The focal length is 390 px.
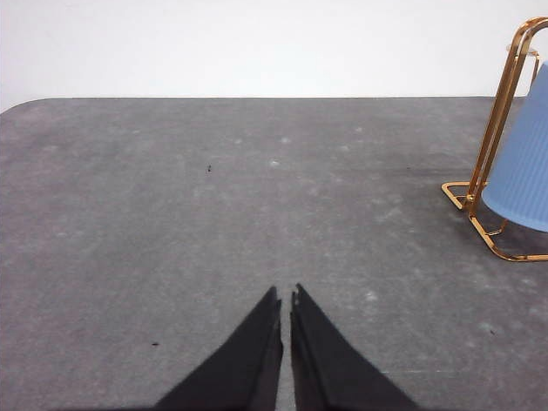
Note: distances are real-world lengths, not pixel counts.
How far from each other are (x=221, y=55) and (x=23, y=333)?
1.751 feet

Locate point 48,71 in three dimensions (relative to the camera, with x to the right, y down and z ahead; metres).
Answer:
(-0.381, -0.227, 0.684)

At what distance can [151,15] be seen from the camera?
0.64m

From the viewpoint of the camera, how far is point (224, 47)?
664 mm

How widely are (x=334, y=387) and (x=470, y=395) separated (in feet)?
0.63

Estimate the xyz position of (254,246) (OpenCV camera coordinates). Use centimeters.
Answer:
(-1.6, 3.6, 34.1)

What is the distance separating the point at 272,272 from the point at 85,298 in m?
0.14

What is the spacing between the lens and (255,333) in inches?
3.75

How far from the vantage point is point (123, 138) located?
0.55m

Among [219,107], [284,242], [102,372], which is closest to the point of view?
[102,372]

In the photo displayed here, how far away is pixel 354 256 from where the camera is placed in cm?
32.9

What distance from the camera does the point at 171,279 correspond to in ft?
1.01

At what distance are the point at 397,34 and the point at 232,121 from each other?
315 mm

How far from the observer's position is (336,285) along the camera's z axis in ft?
0.98

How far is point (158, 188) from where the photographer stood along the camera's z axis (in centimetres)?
42.9

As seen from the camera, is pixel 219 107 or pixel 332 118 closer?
pixel 332 118

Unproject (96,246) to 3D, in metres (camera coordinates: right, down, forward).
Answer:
(-0.151, 0.035, 0.342)

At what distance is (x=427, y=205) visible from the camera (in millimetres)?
395

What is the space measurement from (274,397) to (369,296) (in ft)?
0.65

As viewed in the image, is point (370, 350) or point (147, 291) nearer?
point (370, 350)

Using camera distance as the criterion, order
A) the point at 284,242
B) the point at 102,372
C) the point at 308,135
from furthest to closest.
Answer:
the point at 308,135, the point at 284,242, the point at 102,372

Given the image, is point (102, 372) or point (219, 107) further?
point (219, 107)

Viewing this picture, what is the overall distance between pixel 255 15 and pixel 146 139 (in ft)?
0.91
